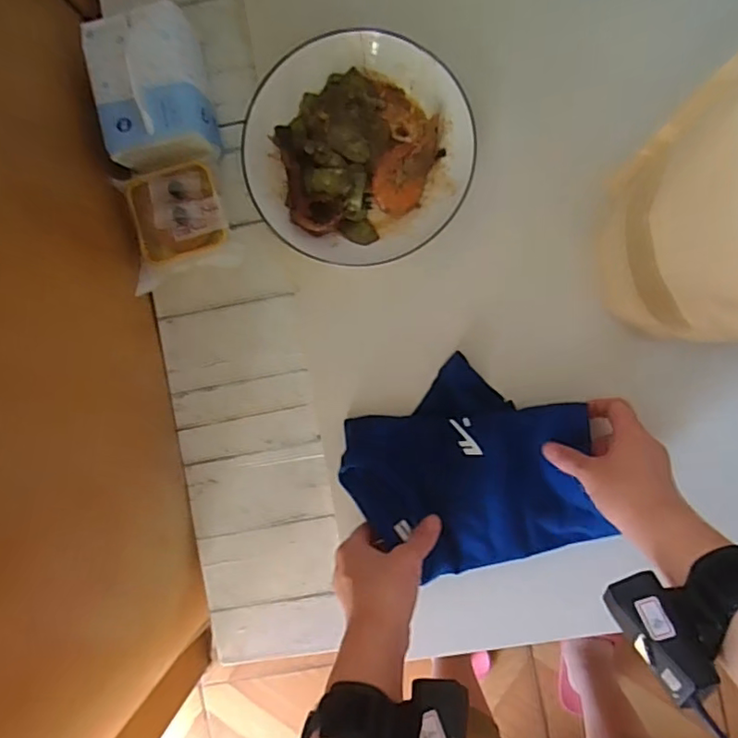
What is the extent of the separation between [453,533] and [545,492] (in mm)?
90

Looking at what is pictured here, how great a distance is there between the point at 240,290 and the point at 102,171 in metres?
0.16

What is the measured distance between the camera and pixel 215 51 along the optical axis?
22.50 inches

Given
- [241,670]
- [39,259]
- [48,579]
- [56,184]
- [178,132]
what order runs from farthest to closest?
1. [241,670]
2. [178,132]
3. [56,184]
4. [39,259]
5. [48,579]

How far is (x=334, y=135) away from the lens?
503 mm

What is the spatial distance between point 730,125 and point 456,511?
1.175ft

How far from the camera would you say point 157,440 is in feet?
1.72

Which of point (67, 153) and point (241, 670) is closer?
point (67, 153)

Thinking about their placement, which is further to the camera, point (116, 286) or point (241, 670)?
point (241, 670)

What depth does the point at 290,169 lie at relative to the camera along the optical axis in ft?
1.70

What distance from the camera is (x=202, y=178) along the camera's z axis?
0.54 meters

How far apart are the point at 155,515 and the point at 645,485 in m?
0.40

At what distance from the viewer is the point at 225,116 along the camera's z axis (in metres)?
0.57

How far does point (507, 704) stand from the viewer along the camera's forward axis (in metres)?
1.00

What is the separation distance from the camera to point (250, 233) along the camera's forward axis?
0.54 meters

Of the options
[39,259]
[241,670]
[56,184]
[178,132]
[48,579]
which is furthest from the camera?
[241,670]

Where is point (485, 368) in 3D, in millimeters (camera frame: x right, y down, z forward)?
(108, 0, 532)

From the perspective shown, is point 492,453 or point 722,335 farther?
point 492,453

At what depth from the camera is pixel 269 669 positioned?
1.06 metres

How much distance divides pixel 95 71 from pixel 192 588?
0.49 m

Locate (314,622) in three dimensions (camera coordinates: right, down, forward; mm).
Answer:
(-55, 256, 580)

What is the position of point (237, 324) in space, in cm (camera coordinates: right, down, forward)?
(-12.8, -4.4, 55.9)
